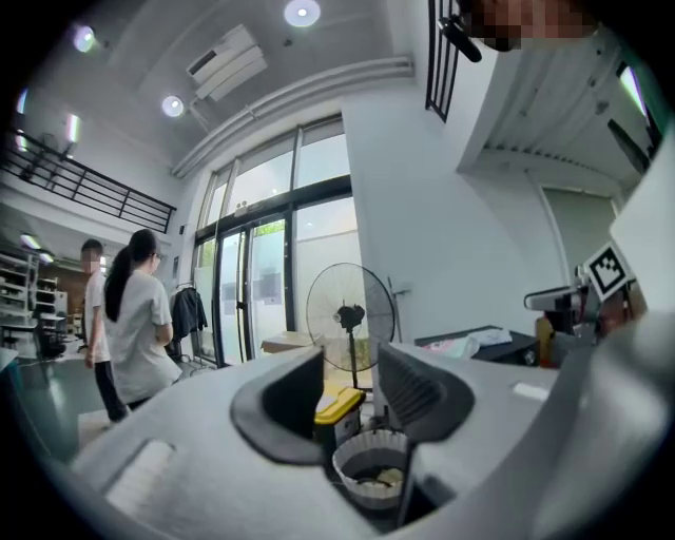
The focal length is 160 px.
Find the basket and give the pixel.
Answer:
[372,476]

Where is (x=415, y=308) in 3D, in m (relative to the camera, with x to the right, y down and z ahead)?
(0.619, 0.362, 1.299)

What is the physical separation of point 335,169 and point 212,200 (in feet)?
10.450

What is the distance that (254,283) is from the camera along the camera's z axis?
2.190 m

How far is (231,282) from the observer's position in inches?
91.82

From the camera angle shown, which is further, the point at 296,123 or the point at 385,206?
the point at 296,123

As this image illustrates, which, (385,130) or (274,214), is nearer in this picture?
(385,130)

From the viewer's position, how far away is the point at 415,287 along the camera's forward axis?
1326mm

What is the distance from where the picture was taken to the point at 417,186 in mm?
1447

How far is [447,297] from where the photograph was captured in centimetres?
123.7

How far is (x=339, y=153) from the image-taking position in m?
2.210

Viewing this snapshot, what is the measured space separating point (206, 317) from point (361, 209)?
330.4cm

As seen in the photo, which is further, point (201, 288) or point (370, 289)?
point (201, 288)

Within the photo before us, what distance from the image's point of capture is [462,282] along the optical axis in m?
1.220

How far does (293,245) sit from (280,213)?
61.0cm

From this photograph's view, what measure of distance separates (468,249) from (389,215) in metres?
0.812

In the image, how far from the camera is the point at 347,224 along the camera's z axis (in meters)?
1.959

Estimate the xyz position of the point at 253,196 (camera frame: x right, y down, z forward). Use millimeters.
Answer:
(-1644, -1284, 2543)
